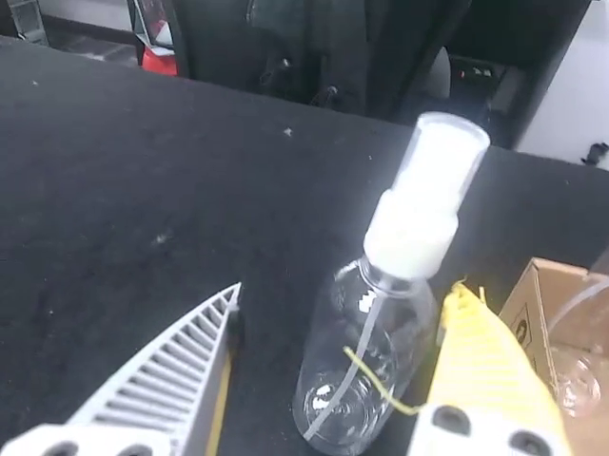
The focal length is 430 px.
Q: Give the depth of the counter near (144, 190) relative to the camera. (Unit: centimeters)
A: 32.1 cm
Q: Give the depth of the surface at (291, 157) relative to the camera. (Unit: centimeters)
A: 38.0 cm
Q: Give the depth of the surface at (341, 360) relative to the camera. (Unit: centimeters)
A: 14.8 cm
